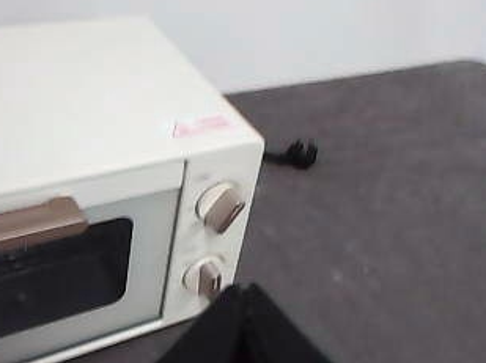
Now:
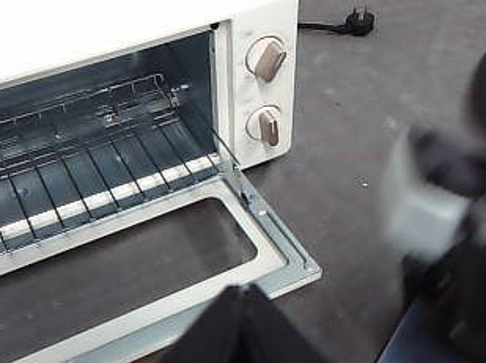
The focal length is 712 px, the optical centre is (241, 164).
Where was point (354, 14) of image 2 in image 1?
[298, 146]
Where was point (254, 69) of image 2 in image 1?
[203, 217]
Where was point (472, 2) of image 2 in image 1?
[414, 145]
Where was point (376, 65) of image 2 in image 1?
[318, 204]
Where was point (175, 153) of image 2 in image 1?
[92, 298]
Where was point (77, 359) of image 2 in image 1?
out of view
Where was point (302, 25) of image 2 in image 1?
hidden
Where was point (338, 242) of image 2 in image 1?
out of view
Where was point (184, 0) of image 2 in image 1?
[133, 132]
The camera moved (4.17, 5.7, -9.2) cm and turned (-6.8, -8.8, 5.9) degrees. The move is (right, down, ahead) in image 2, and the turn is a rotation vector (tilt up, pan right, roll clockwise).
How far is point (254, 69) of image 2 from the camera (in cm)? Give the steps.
Same point in image 1: (203, 217)
Lens distortion: small
Without the rotation = (203, 217) rotated by (6.8, 8.8, -5.9) degrees = (314, 130)
Parallax in y = 130 - 69 = 61 px
Pixels from centre = 130 - 164 = -34 px
Depth = (focal length * move down - pixels from centre * move ahead) / parallax = (712 * 5.7 - (-34) * (-9.2)) / 61 = (4058.4 - 312.8) / 61 = 3745.6 / 61 = 61.4 cm
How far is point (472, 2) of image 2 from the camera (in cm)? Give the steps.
Same point in image 1: (414, 145)
Lens distortion: small
Without the rotation = (414, 145) rotated by (6.8, 8.8, -5.9) degrees = (531, 32)
Parallax in x = 531 - 472 = 59 px
Pixels from centre = 531 - 241 = 290 px
Depth = (focal length * move right - pixels from centre * move ahead) / parallax = (712 * 4.17 - 290 * (-9.2)) / 59 = (2969.04 - (-2668)) / 59 = 5637.04 / 59 = 95.5 cm
